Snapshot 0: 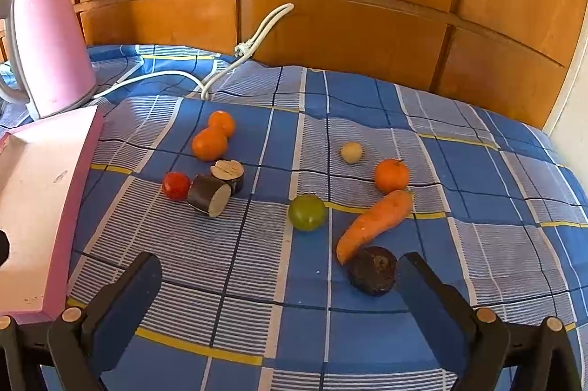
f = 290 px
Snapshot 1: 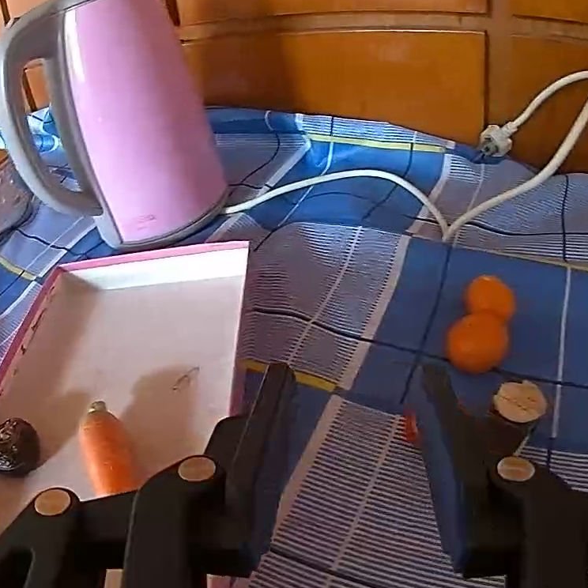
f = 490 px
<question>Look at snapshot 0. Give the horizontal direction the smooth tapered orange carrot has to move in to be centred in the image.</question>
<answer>Left.</answer>
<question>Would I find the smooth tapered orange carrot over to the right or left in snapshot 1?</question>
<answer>Left.</answer>
